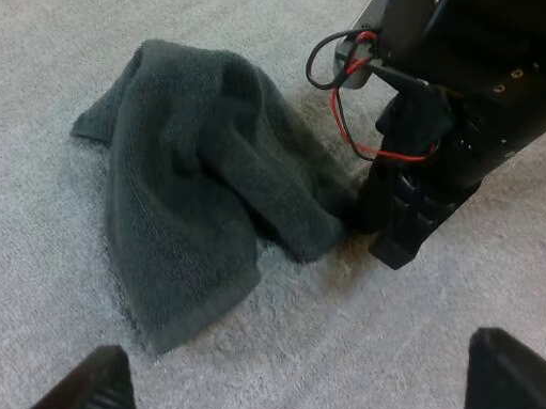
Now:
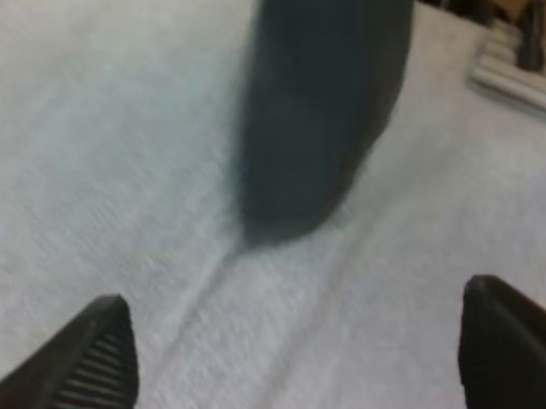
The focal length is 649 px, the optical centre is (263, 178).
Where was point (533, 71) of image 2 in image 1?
out of view
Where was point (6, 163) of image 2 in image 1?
[152, 17]
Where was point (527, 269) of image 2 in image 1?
out of view
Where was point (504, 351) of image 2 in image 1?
on the gripper
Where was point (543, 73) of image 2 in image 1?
out of view
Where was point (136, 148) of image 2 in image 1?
[276, 35]
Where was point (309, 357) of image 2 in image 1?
[404, 274]
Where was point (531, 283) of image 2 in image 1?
out of view
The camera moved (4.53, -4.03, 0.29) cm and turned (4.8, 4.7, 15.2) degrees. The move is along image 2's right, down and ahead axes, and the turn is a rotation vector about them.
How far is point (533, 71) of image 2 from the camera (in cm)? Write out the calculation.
Same point in image 1: out of view, so can't triangulate
Depth ≈ 56.7 cm
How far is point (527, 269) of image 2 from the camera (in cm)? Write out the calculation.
Same point in image 1: out of view, so can't triangulate
Depth ≈ 47.1 cm
